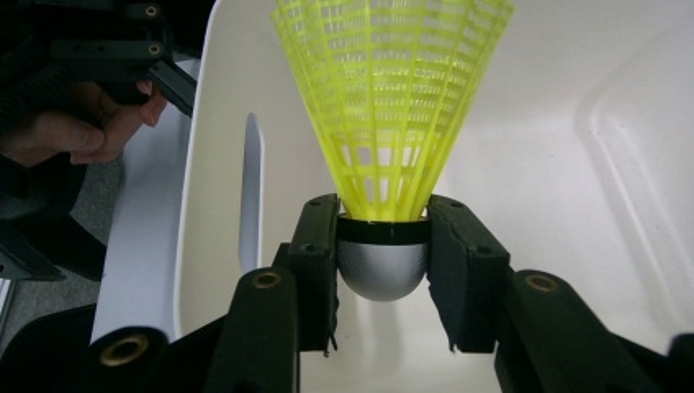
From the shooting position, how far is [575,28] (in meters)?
0.210

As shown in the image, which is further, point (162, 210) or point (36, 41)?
point (162, 210)

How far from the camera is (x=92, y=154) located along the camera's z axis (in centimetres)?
23.0

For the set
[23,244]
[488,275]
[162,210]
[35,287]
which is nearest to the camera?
[488,275]

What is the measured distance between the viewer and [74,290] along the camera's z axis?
1003mm

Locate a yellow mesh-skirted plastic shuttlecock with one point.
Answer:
[390,107]

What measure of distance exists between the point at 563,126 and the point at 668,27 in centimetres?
7.8

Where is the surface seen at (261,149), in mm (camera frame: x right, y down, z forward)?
(-44, -24, 184)

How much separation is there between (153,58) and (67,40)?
0.039 meters

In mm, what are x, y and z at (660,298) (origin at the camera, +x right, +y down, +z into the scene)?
(188, 61, 211)

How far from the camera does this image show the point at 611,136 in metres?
0.251

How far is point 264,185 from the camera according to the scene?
0.180 metres

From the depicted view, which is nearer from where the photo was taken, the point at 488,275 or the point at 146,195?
the point at 488,275

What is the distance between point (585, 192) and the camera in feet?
0.796

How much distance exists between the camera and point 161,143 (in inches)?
12.17

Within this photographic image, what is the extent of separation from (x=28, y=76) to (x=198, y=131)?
108mm

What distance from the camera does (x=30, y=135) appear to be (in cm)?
18.6

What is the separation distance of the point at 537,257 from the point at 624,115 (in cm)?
11.9
